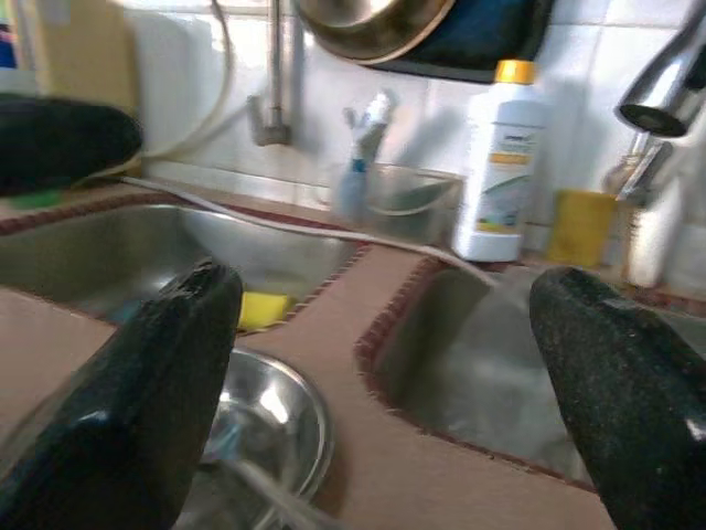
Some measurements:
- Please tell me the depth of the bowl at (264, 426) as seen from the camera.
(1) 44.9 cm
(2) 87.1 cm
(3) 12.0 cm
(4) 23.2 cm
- 4
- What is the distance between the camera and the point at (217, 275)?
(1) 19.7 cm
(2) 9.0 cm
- 2
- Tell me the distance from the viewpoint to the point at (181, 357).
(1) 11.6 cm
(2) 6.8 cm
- 2
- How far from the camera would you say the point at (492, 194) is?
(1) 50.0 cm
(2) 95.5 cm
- 1
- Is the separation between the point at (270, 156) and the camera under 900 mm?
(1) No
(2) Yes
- 2
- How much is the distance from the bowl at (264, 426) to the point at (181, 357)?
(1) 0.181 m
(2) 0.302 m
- 1
